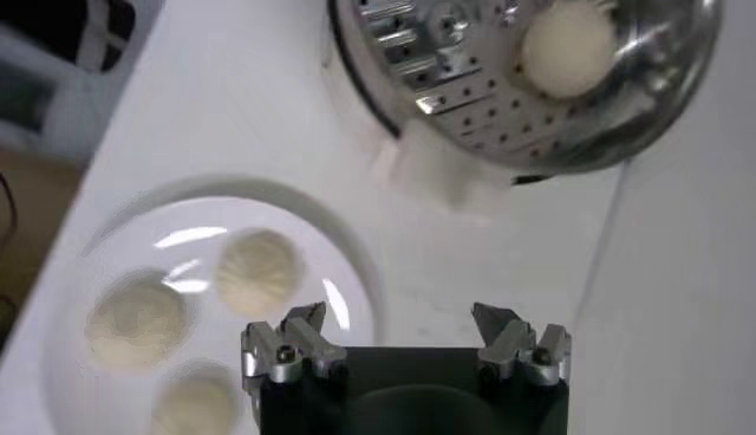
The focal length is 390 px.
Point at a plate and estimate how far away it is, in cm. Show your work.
Position in the image: (169, 245)
Edge pixels: (56, 316), (372, 316)
Span in the image = 372 - 56 = 316 px
True span ~ 30.7 cm
Depth = focal length * true span / span in the image = 390 * 30.7 / 316 = 37.9 cm
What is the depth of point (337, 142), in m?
0.443
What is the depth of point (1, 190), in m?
0.939
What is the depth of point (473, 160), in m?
0.260
